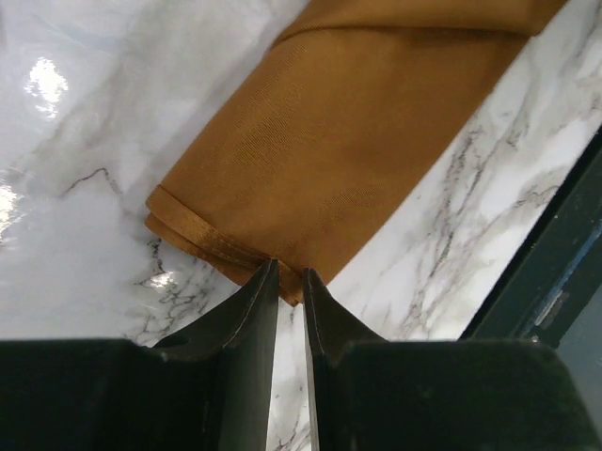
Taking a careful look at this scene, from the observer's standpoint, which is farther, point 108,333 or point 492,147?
point 492,147

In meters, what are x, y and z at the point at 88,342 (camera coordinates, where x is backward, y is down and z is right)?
(-0.034, 0.010, -0.020)

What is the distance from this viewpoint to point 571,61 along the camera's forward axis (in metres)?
0.21

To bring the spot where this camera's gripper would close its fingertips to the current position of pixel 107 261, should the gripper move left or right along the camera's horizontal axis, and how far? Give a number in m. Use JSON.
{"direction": "left", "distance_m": 0.068}

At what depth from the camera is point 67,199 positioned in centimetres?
12.5

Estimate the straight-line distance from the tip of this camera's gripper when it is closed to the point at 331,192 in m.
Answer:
0.04

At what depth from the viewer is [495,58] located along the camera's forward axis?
17.9cm

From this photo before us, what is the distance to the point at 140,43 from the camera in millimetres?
117

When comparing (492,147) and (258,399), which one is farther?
(492,147)

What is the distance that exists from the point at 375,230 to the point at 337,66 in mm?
79

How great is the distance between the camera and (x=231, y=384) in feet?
0.22

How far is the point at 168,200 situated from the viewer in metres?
0.13

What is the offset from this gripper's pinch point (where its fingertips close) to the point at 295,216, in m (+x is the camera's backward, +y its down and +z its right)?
(-0.010, -0.025, 0.003)

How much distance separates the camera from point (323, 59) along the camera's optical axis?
0.14 meters

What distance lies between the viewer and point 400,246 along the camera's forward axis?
20.4 centimetres

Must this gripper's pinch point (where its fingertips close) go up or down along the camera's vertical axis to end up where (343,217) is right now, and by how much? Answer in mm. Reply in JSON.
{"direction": "up", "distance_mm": 25}

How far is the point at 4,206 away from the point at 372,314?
17.8cm

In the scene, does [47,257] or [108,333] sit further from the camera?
[108,333]

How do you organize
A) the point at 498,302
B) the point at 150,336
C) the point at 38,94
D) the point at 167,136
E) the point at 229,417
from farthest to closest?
1. the point at 498,302
2. the point at 150,336
3. the point at 167,136
4. the point at 38,94
5. the point at 229,417

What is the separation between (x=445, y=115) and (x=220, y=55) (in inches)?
4.33

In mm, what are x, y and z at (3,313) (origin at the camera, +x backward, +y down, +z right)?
(-130, 30, -107)

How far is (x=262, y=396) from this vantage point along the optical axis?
0.363ft

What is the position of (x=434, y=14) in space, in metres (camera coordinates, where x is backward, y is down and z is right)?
(-0.152, -0.090, 0.054)

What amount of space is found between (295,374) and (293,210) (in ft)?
0.33

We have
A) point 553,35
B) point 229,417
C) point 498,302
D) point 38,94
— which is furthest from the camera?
point 498,302

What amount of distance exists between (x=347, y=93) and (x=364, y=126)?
1.7 cm

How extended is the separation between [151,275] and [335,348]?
0.339 feet
